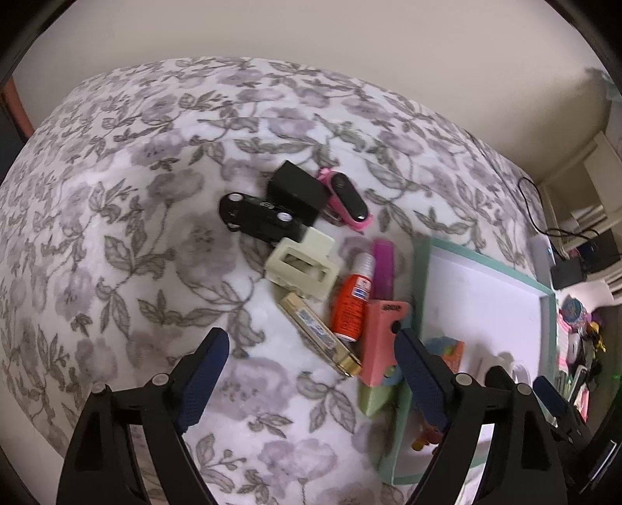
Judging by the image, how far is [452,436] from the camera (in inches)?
1.77

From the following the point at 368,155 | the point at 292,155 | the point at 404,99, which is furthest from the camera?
the point at 404,99

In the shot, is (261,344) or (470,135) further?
(470,135)

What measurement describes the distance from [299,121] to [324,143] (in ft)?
0.142

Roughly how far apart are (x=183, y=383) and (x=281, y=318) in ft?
0.402

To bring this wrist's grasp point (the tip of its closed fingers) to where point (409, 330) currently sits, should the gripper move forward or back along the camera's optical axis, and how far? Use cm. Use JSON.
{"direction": "back", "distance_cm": 2.3}

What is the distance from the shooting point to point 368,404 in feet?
0.548

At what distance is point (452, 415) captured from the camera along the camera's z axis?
56 millimetres

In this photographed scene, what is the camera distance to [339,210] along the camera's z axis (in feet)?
0.641

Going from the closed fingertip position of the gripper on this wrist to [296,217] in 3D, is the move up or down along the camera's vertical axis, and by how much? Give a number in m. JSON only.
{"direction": "up", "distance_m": 0.075}

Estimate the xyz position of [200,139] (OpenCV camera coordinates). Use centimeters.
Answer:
(-12.9, -15.0, 23.0)

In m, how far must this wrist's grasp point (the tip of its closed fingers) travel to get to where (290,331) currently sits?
0.061

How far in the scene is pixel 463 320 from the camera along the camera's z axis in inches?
8.34

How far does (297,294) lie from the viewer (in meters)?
0.184

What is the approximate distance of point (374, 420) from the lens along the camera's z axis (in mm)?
173

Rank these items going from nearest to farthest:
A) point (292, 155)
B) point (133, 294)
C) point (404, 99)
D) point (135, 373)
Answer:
point (135, 373) < point (133, 294) < point (292, 155) < point (404, 99)

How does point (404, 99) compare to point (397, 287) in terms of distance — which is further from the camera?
point (404, 99)

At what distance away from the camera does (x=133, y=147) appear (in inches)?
7.98

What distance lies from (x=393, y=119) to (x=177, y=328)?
15.15 inches

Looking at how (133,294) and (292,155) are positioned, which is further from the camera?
(292,155)

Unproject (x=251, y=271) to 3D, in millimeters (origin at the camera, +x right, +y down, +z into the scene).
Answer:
(-49, 4, 197)

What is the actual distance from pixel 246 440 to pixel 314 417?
0.061m

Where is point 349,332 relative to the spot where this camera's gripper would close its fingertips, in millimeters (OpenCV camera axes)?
(31, 15, 45)

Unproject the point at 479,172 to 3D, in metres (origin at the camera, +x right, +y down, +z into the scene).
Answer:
(0.281, -0.157, 0.300)

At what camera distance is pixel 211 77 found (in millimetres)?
279

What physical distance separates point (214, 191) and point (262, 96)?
0.584ft

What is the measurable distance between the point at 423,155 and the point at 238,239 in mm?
267
